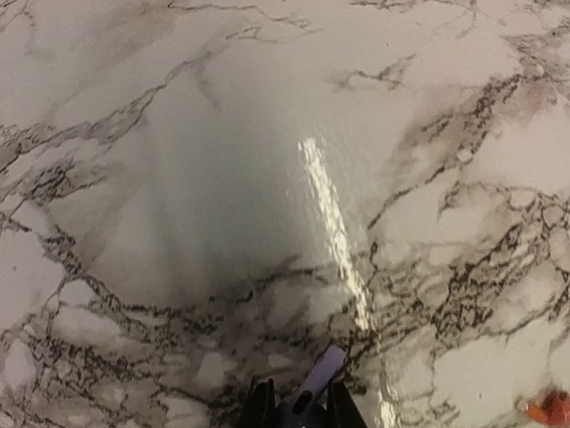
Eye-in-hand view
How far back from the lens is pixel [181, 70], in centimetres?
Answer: 11.6 cm.
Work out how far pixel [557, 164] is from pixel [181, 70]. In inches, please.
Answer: 6.2 in.
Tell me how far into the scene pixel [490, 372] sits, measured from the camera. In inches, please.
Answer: 4.0 in.
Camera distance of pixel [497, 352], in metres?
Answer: 0.103 m.
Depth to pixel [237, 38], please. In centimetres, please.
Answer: 11.7 cm.
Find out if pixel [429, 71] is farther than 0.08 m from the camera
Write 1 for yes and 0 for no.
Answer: 1
